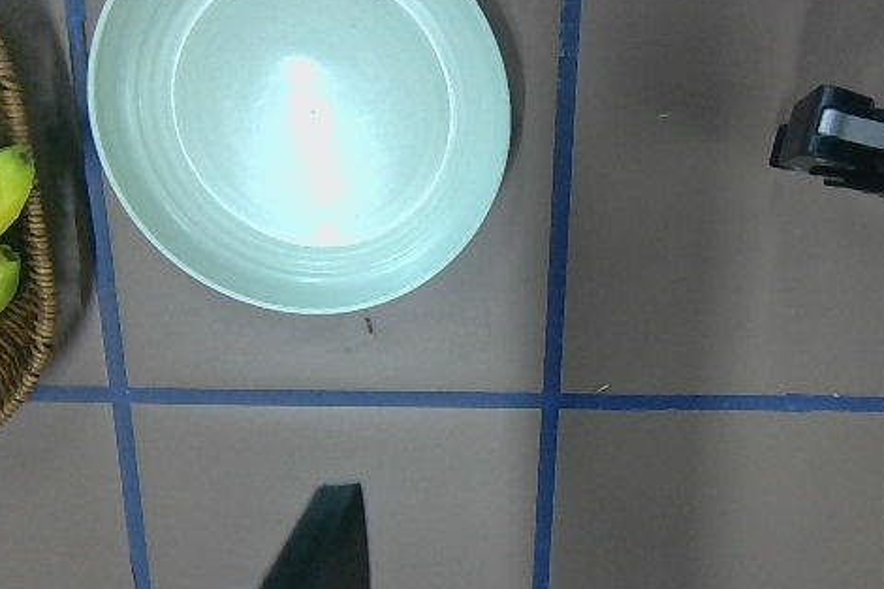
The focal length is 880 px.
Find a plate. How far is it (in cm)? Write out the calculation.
Pixel: (298, 91)
Opposite edges: (89, 102), (508, 102)
Span in the image = 508 − 89 = 419 px
True span ≈ 19.5 cm
Distance = focal length × true span ÷ span in the image = 880 × 19.5 ÷ 419 = 41.0 cm
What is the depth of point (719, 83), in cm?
44.8
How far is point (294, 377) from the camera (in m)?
0.48
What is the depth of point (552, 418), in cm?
50.3
